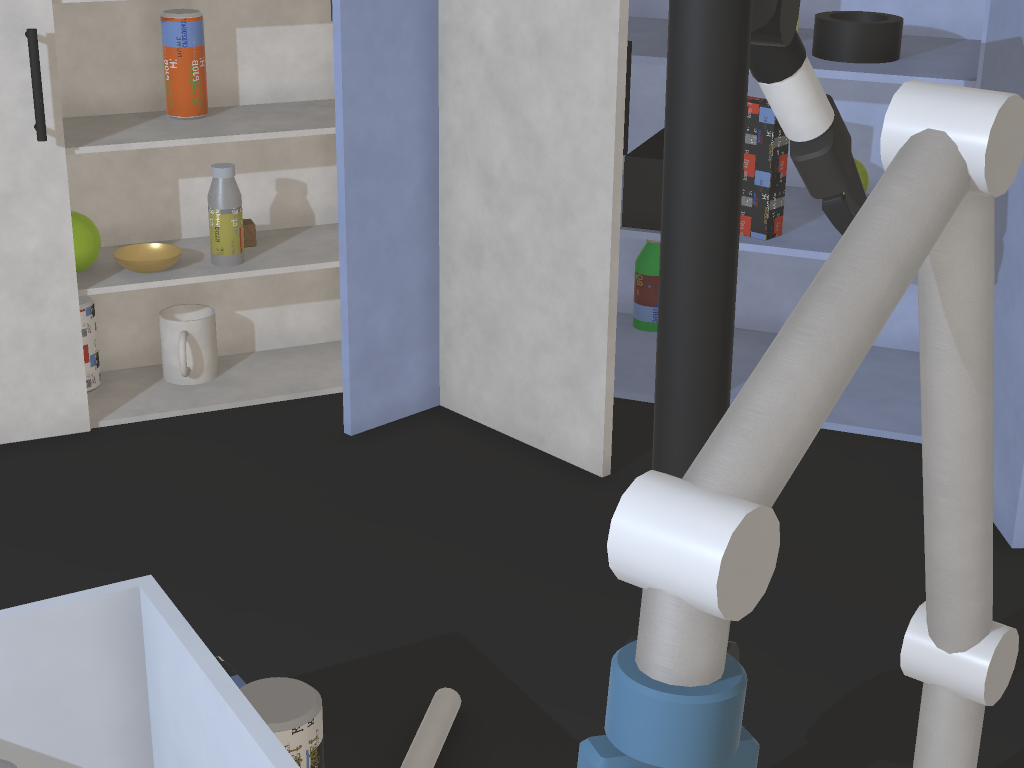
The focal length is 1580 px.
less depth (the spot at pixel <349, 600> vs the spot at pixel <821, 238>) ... spot at pixel <349, 600>
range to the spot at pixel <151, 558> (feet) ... 5.5
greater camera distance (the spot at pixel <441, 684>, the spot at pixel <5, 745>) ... spot at pixel <441, 684>
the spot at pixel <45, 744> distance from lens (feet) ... 3.8
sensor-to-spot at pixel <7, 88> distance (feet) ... 5.9
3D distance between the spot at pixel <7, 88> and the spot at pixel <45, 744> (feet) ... 3.0
